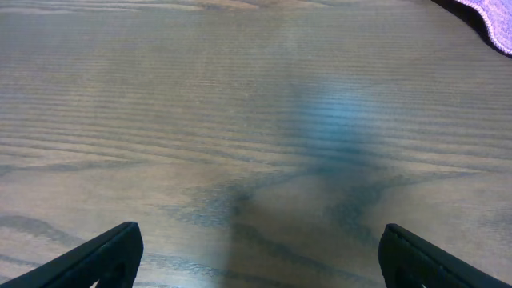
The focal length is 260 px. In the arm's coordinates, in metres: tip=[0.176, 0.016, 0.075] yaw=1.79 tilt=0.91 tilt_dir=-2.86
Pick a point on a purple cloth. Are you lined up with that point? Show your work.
Purple cloth: at (494, 17)
Spot straight below the gripper: (265, 252)
Offset right in the image ≈ 0.213 m
Offset up in the image ≈ 0.201 m
Image right, in the arm's axes = (cos(yaw), sin(yaw)) = (cos(1.79), sin(1.79)) = (-0.217, 0.976)
Image up, in the arm's axes = (-sin(yaw), cos(yaw)) = (-0.976, -0.217)
Move = offset right × image right + offset up × image up = 0.213 × (-0.217, 0.976) + 0.201 × (-0.976, -0.217) = (-0.242, 0.164) m
New position = tip + move = (0.176, 0.016) + (-0.242, 0.164) = (-0.066, 0.180) m
Length of the move = √((-0.242)² + 0.164²) = 0.292 m
Lined up (within 0.02 m)? 0.292 ≥ 0.02, so no
